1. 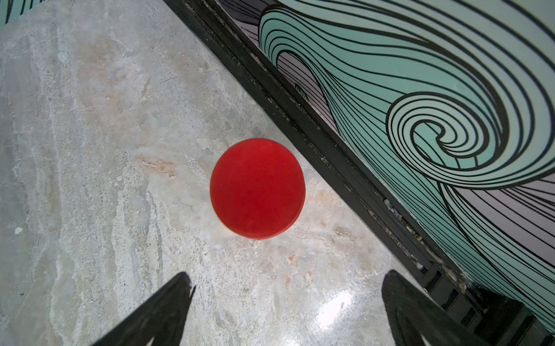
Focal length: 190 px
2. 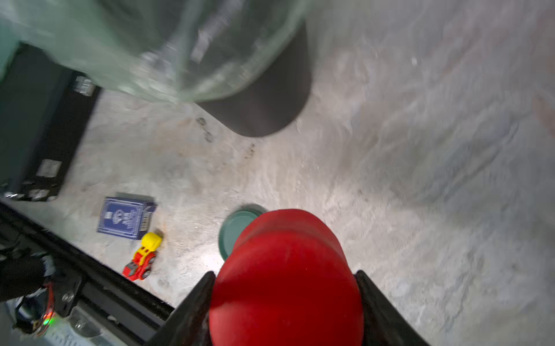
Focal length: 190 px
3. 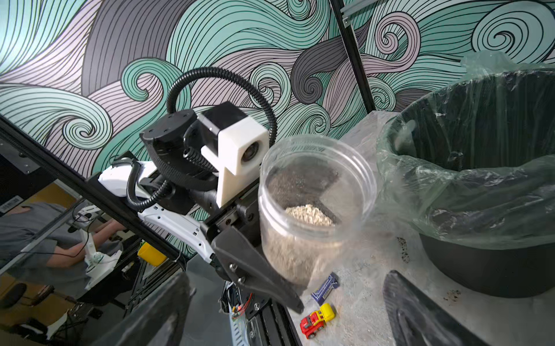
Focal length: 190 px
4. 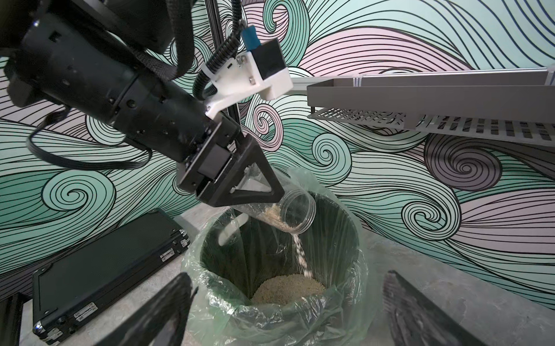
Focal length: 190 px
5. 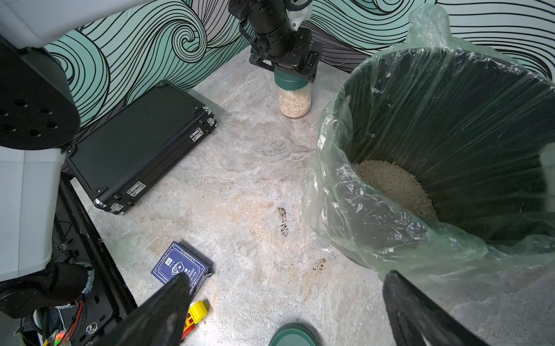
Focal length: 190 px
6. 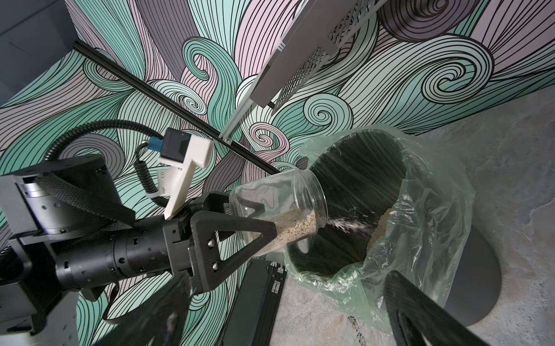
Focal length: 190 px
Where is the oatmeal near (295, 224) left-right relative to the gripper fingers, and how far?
1.4 cm to the right
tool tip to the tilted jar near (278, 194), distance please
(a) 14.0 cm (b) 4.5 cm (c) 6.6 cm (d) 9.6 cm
(a) 14.0 cm
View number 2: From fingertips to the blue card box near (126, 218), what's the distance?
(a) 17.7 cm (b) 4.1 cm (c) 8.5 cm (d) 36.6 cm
(d) 36.6 cm
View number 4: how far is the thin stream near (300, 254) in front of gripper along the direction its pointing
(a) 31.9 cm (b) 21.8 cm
(b) 21.8 cm
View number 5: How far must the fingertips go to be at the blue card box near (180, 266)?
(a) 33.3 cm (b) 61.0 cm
(a) 33.3 cm
